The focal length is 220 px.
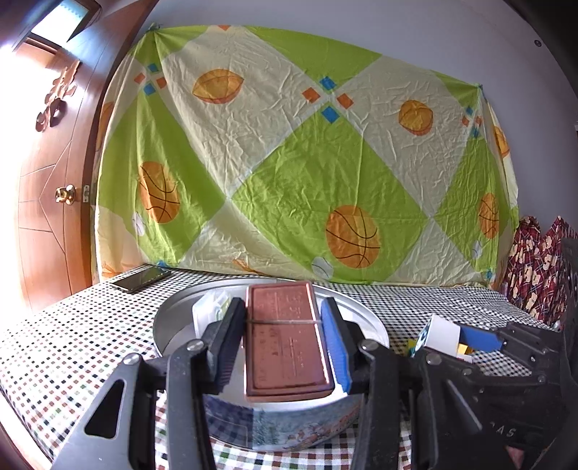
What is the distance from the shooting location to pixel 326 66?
0.45 meters

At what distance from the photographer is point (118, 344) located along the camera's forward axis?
21.3 cm

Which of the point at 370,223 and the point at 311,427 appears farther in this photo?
the point at 370,223

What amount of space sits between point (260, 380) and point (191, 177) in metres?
0.53

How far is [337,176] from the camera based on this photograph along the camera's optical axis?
0.50 m

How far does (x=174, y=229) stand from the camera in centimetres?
51.7

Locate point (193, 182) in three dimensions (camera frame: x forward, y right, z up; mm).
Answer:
(507, -223, 162)

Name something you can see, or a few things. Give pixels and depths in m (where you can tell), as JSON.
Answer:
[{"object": "phone", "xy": [141, 278], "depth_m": 0.432}, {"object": "round cookie tin", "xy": [365, 325]}, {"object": "cube", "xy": [443, 333], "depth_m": 0.132}, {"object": "flat brown box", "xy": [285, 340], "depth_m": 0.104}]

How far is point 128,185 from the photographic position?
49.3cm

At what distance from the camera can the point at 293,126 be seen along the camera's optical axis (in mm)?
477

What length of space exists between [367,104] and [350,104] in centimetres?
4.8

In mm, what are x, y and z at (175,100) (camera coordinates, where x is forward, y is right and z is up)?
(453, -292, 400)

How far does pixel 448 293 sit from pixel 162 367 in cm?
69.9

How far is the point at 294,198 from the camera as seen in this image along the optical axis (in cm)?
51.1

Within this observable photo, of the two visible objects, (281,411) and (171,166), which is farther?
(171,166)

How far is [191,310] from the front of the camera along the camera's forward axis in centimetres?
29.6

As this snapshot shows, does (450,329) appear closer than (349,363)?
No

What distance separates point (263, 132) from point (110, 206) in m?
0.48
